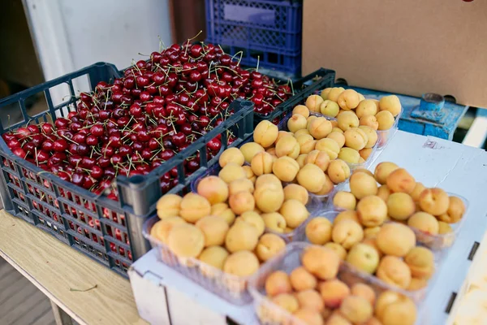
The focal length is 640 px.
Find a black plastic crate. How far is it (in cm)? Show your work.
Location: (300, 93)
Edge pixels: (255, 124), (334, 71)
Size in the image = sqrt((334 - 255)^2 + (124 - 71)^2) = 95 px
Real size: about 17.3 cm
Depth = focal length * real size / size in the image = 640 * 17.3 / 95 = 116.5 cm
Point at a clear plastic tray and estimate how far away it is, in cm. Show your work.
Location: (420, 236)
Edge pixels: (329, 198), (458, 234)
Size in the image = sqrt((458 - 329)^2 + (234 - 198)^2) = 134 px
Real size: about 16.4 cm
Depth = focal length * real size / size in the image = 640 * 16.4 / 134 = 78.3 cm
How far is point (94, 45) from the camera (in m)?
1.578
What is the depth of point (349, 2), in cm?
132.5
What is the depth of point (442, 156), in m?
1.045
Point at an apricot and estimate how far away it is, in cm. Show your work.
Location: (321, 262)
Edge pixels: (303, 253), (338, 270)
Size in the image = sqrt((338 - 303)^2 + (270 - 253)^2) = 39 px
Real size: about 4.5 cm
Depth = focal length * real size / size in the image = 640 * 4.5 / 39 = 73.8 cm
